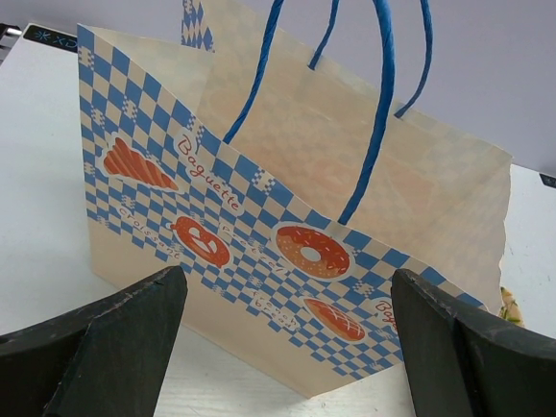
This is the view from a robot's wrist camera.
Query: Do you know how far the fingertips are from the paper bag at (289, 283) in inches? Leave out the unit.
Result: 4.5
